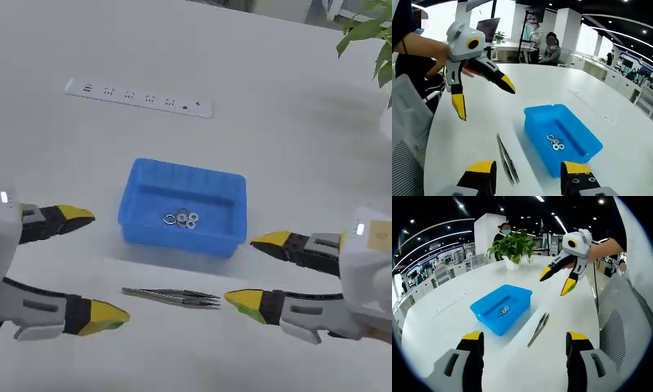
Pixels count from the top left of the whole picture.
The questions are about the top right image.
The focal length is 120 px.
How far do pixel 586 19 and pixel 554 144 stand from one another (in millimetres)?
5803

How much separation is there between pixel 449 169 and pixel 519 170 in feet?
0.452

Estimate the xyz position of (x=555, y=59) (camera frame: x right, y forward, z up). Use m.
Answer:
(0.608, 2.074, 0.739)

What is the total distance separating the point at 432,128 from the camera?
0.226 meters

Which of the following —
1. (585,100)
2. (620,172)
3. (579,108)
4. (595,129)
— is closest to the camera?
(620,172)

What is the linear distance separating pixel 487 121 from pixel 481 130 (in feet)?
0.119

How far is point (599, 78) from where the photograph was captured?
2810 mm

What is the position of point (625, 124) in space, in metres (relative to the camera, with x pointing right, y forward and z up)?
(0.455, 0.354, -0.102)

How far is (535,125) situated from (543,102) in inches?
7.41

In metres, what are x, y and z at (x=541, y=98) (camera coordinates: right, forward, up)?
(0.073, 0.433, -0.001)

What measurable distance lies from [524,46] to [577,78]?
1721mm

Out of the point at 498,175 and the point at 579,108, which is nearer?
the point at 498,175

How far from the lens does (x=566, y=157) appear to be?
21.4 cm

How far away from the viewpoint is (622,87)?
5.879 ft

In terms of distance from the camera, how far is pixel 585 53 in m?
4.782

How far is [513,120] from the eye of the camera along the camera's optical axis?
0.303 metres

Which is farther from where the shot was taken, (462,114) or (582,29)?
(582,29)

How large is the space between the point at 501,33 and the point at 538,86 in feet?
10.159

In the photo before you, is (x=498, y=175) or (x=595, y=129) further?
(x=595, y=129)

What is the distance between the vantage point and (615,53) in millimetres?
4700

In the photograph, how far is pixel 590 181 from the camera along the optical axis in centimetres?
5.5

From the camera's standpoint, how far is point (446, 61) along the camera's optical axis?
0.205 m

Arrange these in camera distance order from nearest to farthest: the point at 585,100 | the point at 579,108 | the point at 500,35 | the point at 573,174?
the point at 573,174 → the point at 579,108 → the point at 585,100 → the point at 500,35
